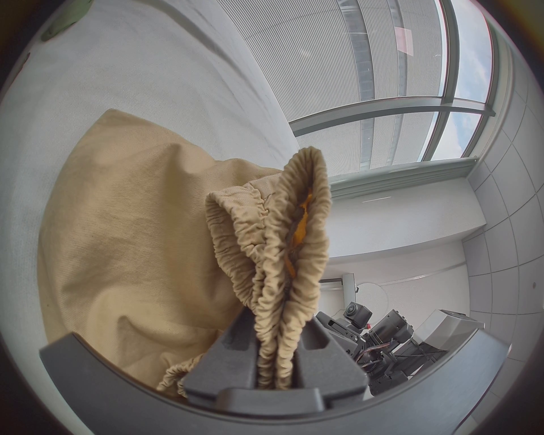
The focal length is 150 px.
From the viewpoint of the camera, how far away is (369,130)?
3.446 ft

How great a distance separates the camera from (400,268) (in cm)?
176.9

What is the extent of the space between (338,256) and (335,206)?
25.59 inches

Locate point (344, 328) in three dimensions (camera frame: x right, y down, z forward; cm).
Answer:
(9.7, 14.8, 15.4)

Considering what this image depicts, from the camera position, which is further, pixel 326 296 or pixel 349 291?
pixel 326 296

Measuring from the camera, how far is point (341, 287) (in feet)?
6.86

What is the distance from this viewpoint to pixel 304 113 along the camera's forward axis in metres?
1.08

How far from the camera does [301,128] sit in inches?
43.92

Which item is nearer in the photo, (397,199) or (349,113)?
(349,113)

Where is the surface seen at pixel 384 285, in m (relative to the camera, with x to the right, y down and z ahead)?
(1.769, 1.074, 1.825)

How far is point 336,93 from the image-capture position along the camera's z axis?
0.88 m

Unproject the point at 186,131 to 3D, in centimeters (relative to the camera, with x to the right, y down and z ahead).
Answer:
(-12.8, -12.9, 18.1)

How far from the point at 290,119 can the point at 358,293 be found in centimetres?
254.5

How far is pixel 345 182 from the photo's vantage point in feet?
5.12

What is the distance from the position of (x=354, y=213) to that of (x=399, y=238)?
660mm

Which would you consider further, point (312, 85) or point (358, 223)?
point (358, 223)

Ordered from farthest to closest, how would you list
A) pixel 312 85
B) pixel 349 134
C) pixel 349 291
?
pixel 349 291 → pixel 349 134 → pixel 312 85

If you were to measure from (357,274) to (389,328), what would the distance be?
235.2cm

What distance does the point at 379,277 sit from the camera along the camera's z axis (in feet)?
6.20

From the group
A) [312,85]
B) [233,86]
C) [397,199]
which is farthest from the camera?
[397,199]

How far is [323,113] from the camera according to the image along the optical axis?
1.05m

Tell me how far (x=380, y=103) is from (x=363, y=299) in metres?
2.55

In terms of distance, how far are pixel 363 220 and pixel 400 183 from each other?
0.69m
